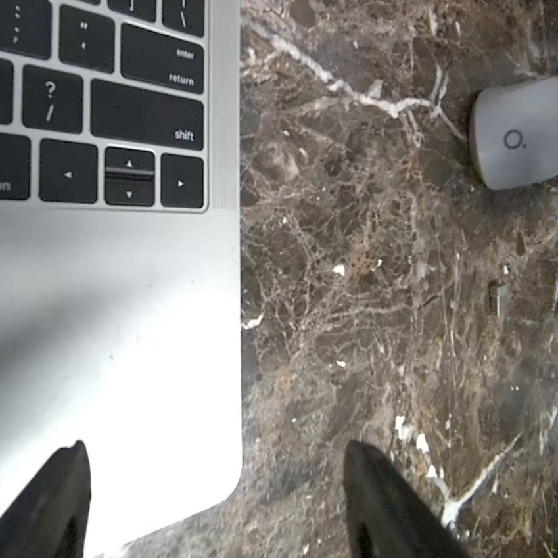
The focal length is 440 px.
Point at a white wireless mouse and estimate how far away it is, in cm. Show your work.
Pixel: (522, 117)
Opposite edges: (513, 86), (531, 183)
Size in pixels = √((531 - 513)² + (183 - 86)²) = 99 px
Physical size ≈ 5.9 cm
Depth = focal length × physical size / size in pixels = 440 × 5.9 / 99 = 26.2 cm
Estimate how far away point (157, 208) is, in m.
0.145
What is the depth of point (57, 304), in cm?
12.5
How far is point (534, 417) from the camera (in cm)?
33.1
